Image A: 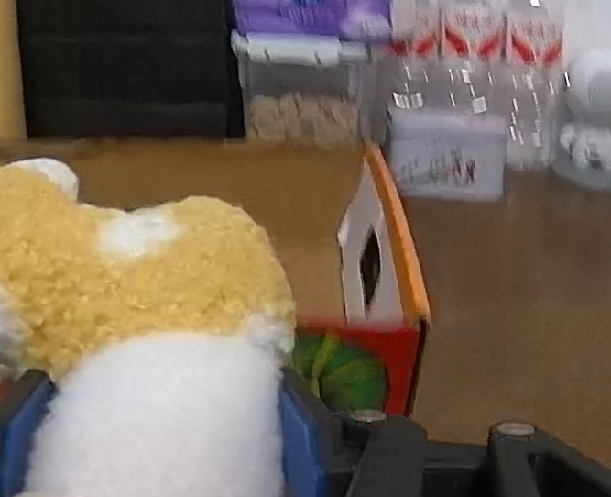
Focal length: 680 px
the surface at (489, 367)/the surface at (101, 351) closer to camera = The surface at (101, 351)
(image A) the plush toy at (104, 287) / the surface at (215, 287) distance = 2.3 cm
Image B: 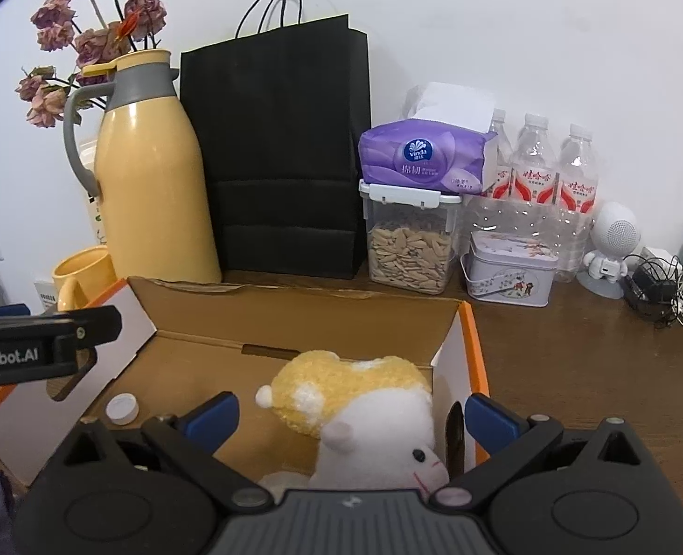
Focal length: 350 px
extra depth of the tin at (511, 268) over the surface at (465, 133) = 5.2 cm
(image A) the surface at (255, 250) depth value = 14.9 cm
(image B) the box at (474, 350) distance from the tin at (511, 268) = 21.1 cm
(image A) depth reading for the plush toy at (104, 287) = 13.5 cm
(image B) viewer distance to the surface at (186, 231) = 36.6 cm
